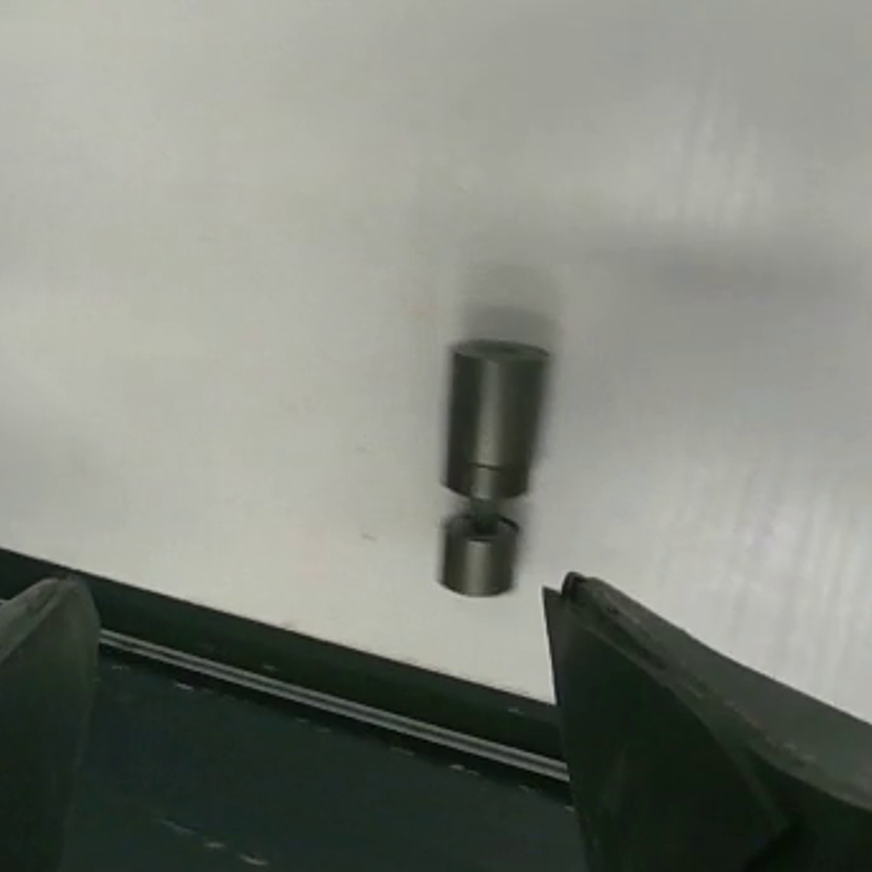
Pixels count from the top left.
fingertip-to-cylinder near (497, 377) distance (cm) = 12.9
